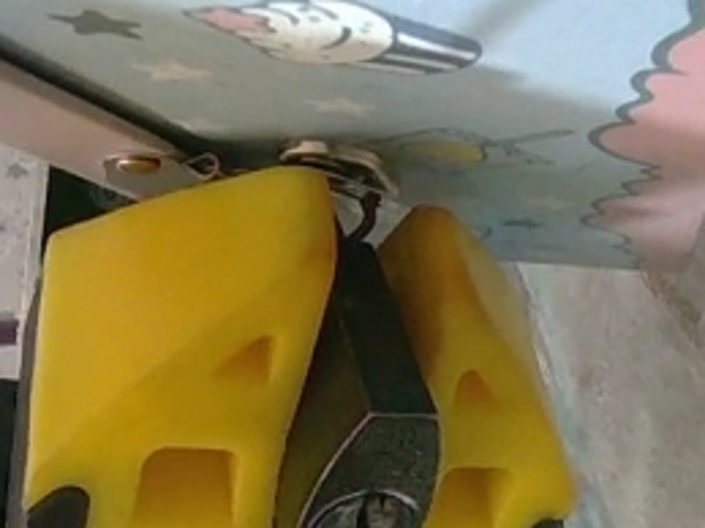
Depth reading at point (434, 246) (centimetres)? Its depth is about 11.2 centimetres.
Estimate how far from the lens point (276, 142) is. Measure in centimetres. The camera is 11.5 centimetres from point (276, 142).
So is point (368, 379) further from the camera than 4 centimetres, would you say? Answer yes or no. yes
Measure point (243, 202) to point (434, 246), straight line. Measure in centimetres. ~2.0 centimetres
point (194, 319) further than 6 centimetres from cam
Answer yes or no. yes
